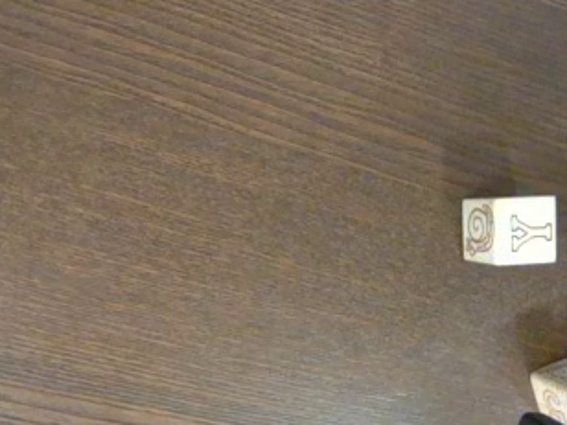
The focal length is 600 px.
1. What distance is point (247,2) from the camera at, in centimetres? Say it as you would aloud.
twenty-eight centimetres
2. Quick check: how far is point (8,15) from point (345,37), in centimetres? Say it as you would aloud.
sixteen centimetres
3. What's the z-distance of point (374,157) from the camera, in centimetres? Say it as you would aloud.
thirty centimetres
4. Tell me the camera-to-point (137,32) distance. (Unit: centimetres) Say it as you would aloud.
twenty-seven centimetres
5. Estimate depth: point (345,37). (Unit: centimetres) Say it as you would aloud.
twenty-nine centimetres
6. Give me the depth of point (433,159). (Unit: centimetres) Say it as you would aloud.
thirty centimetres
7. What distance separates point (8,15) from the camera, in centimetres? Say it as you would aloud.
twenty-six centimetres
